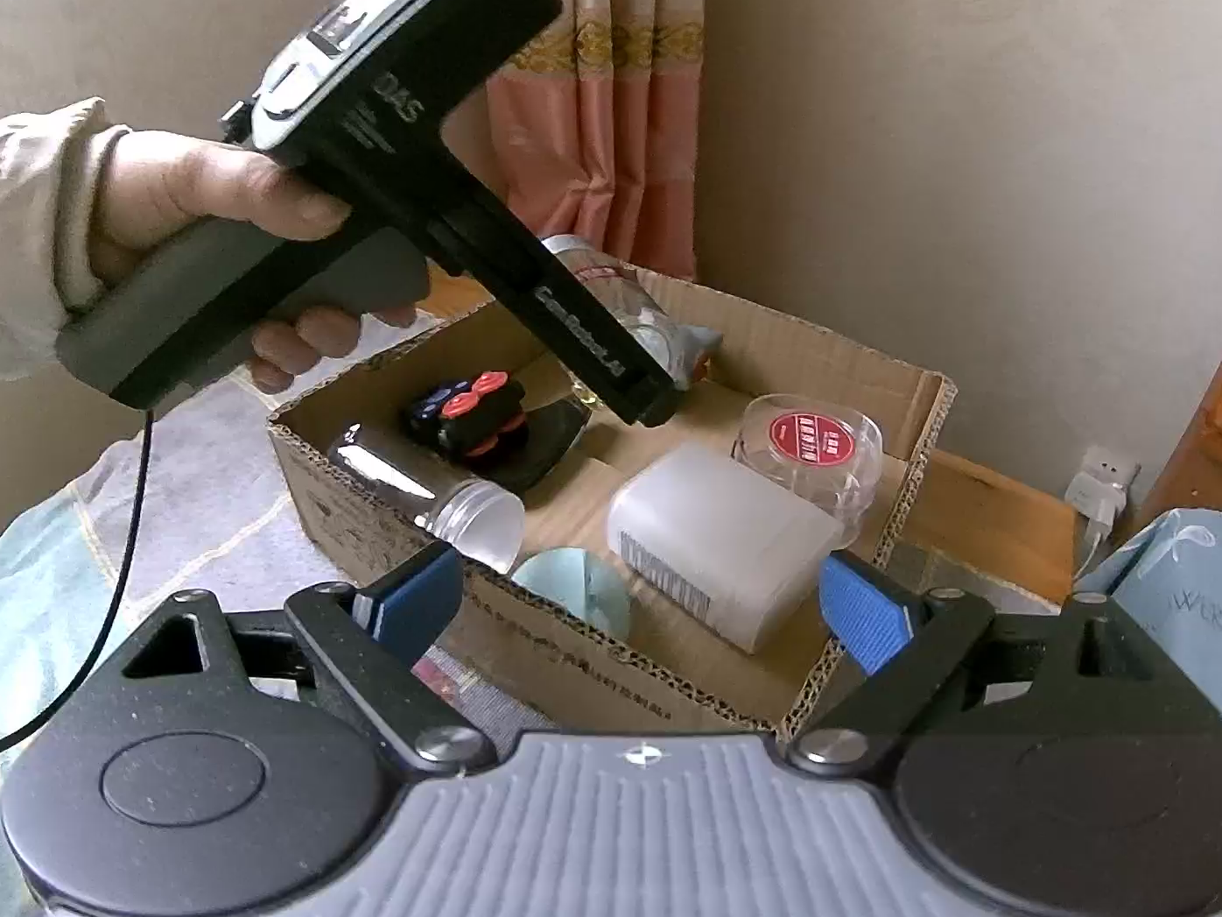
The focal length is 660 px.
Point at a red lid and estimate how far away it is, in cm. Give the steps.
Pixel: (810, 450)
Endpoints: (768, 427), (855, 451)
Apparent size = sqrt((855 - 768)^2 + (451 - 427)^2) = 90 px
Physical size ≈ 4.6 cm
Depth = focal length * physical size / apparent size = 660 * 4.6 / 90 = 33.7 cm
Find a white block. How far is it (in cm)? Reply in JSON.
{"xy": [719, 539], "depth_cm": 25.5}
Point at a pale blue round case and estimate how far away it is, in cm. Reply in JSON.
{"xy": [578, 587], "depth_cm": 24.9}
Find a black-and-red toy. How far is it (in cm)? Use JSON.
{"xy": [472, 417], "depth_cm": 31.2}
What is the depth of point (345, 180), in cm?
14.9
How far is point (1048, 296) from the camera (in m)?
0.72
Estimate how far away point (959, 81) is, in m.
0.67
